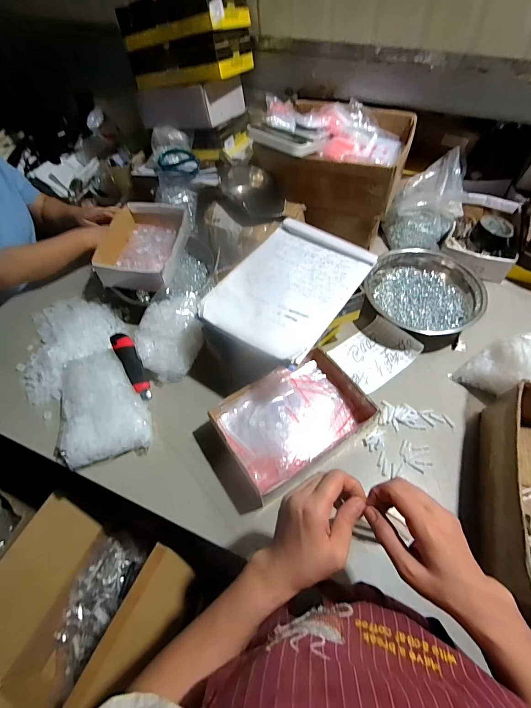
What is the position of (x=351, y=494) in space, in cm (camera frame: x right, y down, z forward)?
(9.4, 15.3, 37.1)

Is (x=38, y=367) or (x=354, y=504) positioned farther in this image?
(x=38, y=367)

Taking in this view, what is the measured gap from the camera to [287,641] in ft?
0.950

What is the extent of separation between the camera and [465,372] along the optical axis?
2.228 feet

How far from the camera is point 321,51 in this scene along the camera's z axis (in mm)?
798

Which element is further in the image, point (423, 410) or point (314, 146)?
point (314, 146)

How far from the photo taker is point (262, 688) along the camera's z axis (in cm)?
23.8

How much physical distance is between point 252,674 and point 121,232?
86.5 centimetres

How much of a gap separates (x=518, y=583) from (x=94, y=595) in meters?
0.732

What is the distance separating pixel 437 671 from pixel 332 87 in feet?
3.577

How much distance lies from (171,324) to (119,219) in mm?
348

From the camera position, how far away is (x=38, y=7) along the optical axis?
1.028 m

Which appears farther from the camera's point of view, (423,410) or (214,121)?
(214,121)

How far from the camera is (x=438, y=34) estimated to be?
0.694 meters

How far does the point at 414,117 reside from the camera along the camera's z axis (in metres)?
0.791

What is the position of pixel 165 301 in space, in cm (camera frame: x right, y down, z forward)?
(-21.4, -11.2, 72.8)

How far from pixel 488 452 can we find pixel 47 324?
3.096ft

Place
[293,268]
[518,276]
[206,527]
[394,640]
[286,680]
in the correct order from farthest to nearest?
[518,276]
[293,268]
[206,527]
[394,640]
[286,680]

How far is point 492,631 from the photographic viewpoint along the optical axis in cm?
30.3

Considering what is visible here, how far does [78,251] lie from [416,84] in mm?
900

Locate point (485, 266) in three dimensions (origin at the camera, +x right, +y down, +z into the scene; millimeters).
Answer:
(527, -209, 812)

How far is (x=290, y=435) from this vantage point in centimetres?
57.7

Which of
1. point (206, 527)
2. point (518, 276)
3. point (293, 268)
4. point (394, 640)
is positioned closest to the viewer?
point (394, 640)
